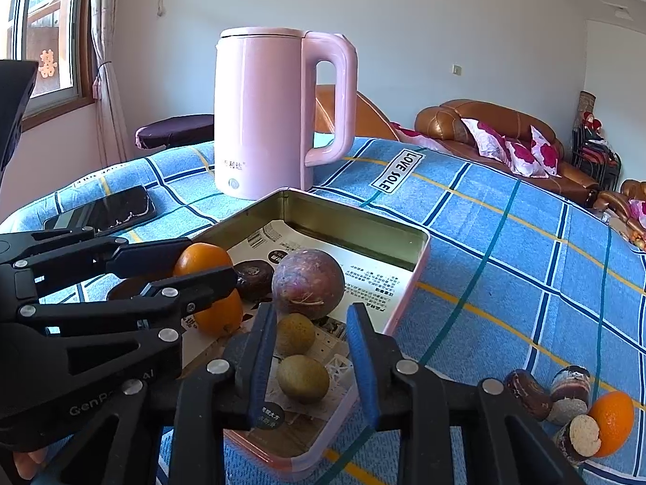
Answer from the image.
nearer the camera? the purple passion fruit at <308, 283> or the blue checked cloth at <518, 269> the purple passion fruit
Would a ruler show the purple passion fruit at <308, 283> as wider than 10 cm? Answer yes or no. no
